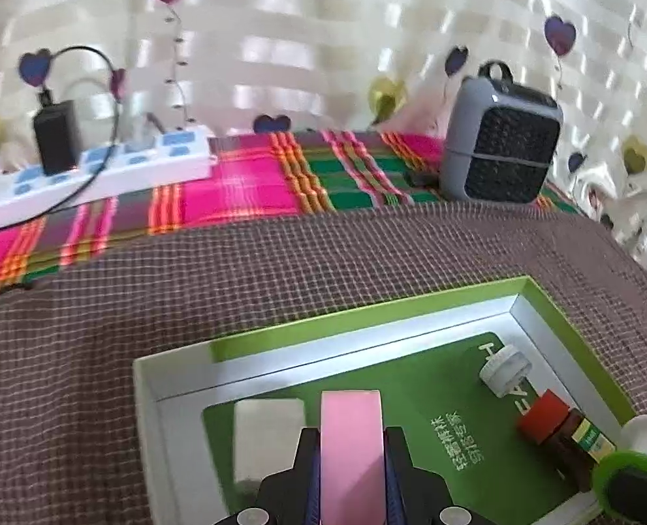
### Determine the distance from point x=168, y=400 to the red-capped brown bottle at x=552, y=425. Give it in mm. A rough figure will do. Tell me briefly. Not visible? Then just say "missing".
Somewhere around 197 mm.

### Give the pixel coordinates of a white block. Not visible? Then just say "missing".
x=268, y=435

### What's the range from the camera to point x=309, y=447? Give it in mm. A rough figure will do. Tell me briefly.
Depth: 99 mm.

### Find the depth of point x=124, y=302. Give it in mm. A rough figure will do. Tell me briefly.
236 mm or so.

